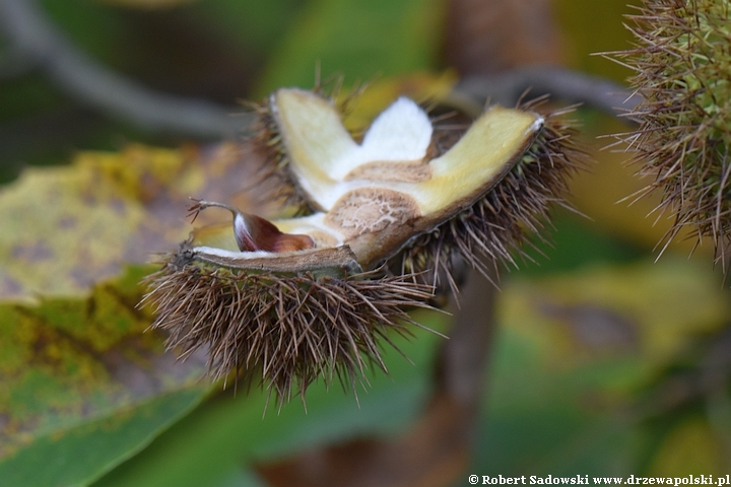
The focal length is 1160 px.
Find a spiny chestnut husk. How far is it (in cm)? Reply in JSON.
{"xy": [354, 237], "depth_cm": 19.2}
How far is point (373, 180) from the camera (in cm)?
20.5
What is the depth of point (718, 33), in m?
0.175
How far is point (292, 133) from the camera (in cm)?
21.3
